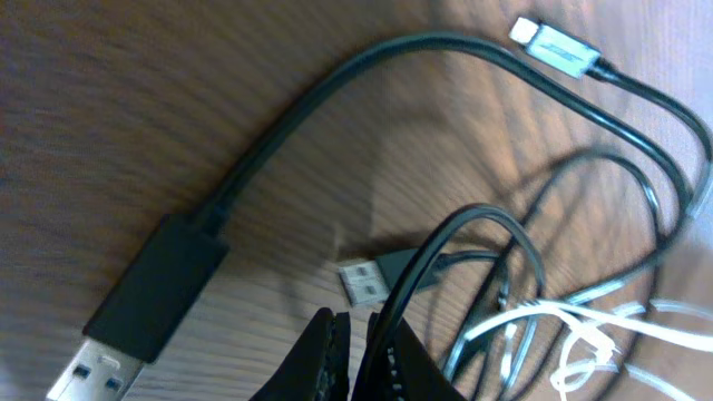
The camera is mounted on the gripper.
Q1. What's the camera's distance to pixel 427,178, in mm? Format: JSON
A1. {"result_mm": 121}

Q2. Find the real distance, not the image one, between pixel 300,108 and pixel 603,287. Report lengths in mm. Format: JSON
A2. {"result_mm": 298}

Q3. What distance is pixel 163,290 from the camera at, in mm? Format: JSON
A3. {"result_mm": 81}

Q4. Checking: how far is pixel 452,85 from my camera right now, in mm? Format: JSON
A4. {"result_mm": 112}

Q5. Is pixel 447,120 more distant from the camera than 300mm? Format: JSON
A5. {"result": false}

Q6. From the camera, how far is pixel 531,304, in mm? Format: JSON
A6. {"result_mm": 210}

